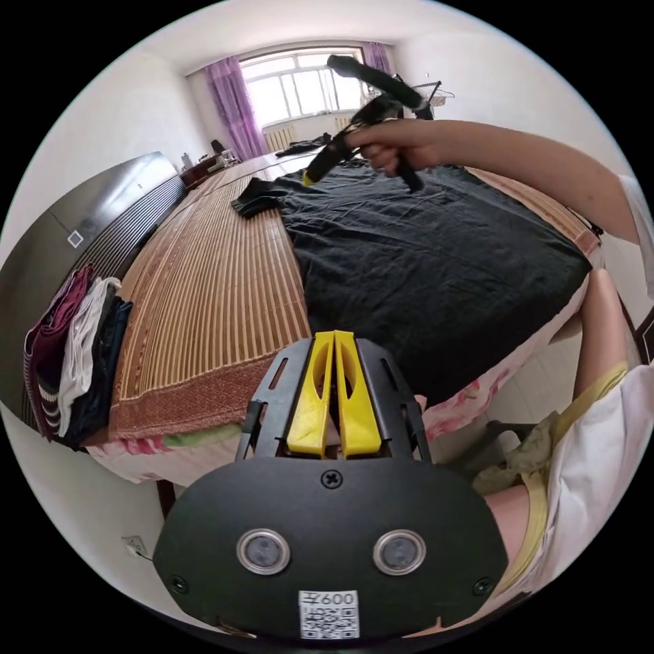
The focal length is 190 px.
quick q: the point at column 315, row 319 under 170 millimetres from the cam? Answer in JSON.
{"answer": false}

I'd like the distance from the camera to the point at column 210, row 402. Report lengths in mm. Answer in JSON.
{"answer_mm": 225}

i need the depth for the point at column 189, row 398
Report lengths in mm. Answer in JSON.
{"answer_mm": 234}

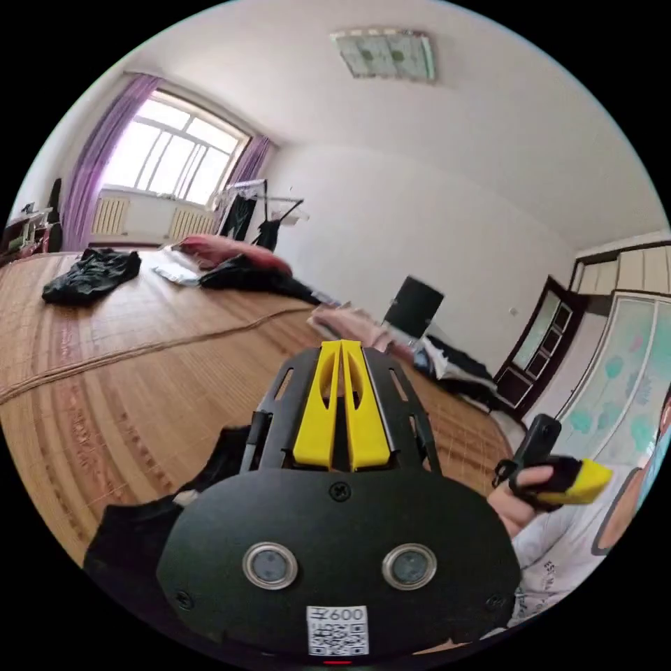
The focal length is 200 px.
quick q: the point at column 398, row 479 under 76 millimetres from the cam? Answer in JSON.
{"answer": true}

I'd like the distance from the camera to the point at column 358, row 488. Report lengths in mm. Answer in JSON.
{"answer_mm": 48}

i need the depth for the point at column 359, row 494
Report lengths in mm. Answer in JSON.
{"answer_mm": 46}

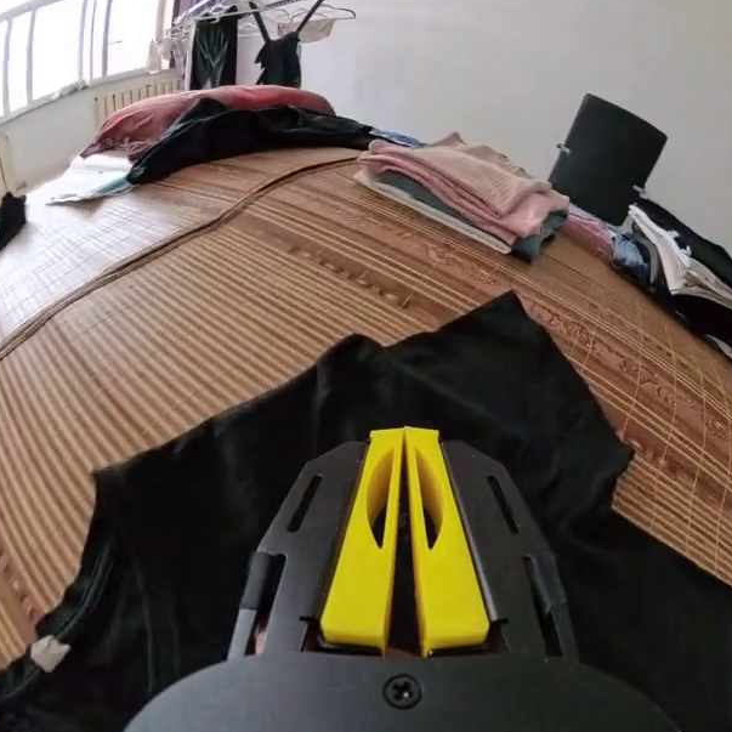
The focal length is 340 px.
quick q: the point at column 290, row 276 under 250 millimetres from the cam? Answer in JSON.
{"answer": false}

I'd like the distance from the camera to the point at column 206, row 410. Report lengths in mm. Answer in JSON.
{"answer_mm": 378}

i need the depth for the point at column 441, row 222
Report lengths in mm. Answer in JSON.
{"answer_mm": 731}

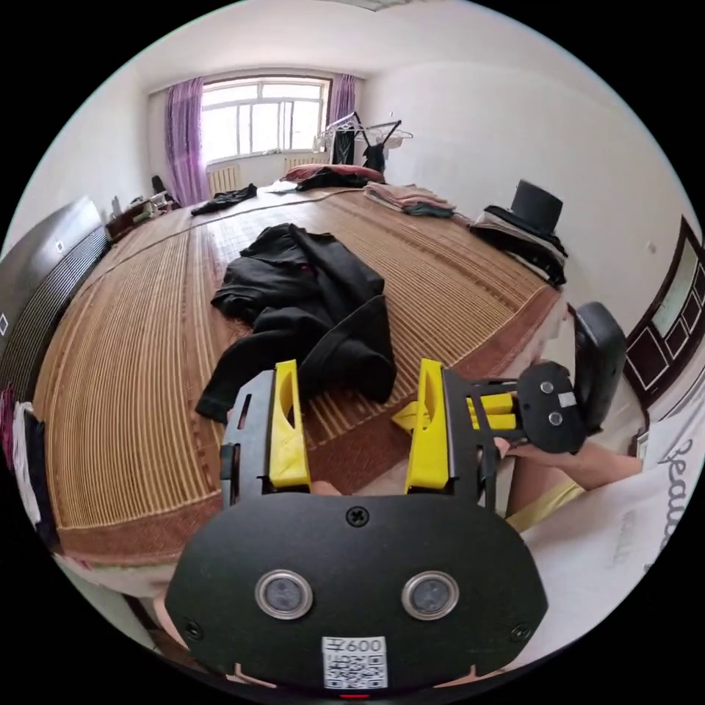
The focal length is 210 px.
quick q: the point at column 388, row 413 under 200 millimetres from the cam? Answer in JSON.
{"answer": false}

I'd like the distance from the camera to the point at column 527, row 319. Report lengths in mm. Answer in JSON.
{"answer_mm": 486}

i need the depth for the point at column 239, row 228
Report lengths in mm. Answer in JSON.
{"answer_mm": 723}

